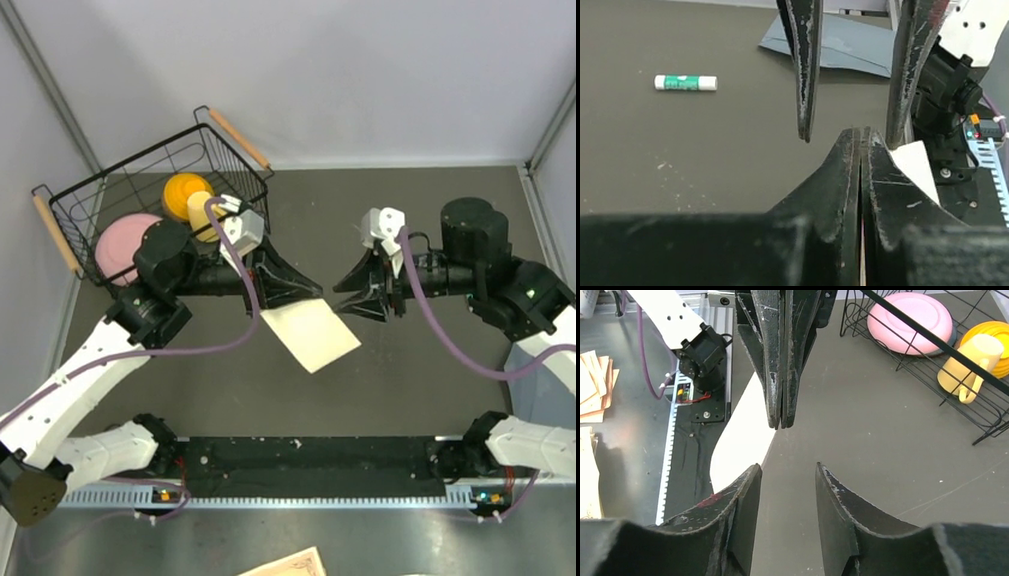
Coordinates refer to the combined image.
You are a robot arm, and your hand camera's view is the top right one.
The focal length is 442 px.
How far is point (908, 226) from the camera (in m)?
0.073
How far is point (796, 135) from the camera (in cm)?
59.5
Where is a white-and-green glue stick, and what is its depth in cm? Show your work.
Position in the image: (686, 82)
Opposite edges: (654, 82), (716, 84)
Apparent size = √((716 − 654)² + (84 − 82)²) = 62 px
Real size ≈ 8.4 cm
Depth = focal length × real size / apparent size = 442 × 8.4 / 62 = 59.9 cm
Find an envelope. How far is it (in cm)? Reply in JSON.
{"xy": [841, 46], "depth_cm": 72.4}
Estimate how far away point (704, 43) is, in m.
0.694
